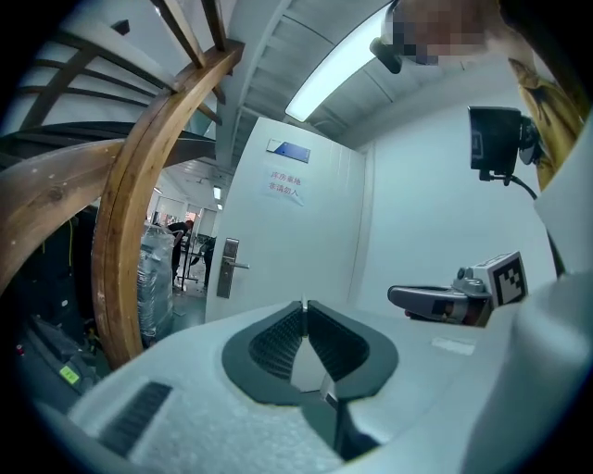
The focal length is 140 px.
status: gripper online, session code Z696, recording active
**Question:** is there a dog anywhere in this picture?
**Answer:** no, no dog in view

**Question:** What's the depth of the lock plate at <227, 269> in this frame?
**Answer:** 699 millimetres

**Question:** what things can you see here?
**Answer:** door, handle, sign, curved wooden beams, ceiling light, gripper jaws, people

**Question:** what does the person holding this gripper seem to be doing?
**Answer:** probably going up to or handling a door

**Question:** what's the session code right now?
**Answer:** Z696

